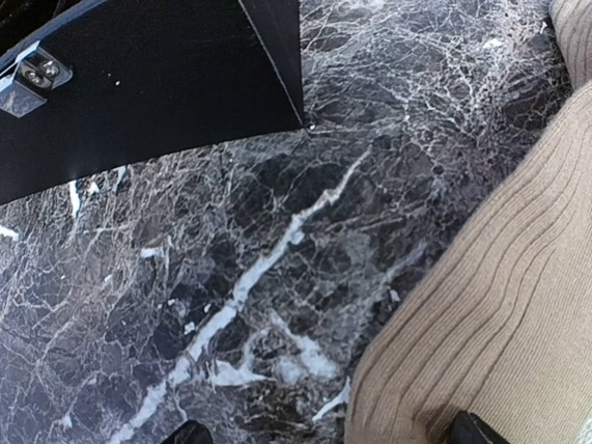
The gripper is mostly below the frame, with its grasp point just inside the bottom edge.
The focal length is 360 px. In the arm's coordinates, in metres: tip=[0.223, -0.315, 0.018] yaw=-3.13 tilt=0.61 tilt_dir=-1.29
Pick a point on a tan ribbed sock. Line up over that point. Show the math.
Tan ribbed sock: at (512, 331)
Where the gripper would land: (337, 422)
Error right in the picture: about 0.053 m
Error up in the picture: about 0.027 m
Picture right, in the arm's axes = (cos(yaw), sin(yaw)) = (cos(-3.13), sin(-3.13)) = (-1.000, -0.012)
Picture up, in the arm's axes = (-sin(yaw), cos(yaw)) = (0.012, -1.000)
Move = error right * picture right + error up * picture up = 0.053 * (-1.000, -0.012) + 0.027 * (0.012, -1.000) = (-0.053, -0.028) m
New position = tip + move = (0.223, -0.315) + (-0.053, -0.028) = (0.170, -0.343) m
Length of the move = sqrt((-0.053)^2 + (-0.028)^2) = 0.060 m
Lined up before the move (within 0.02 m)? 0.060 >= 0.02, so no
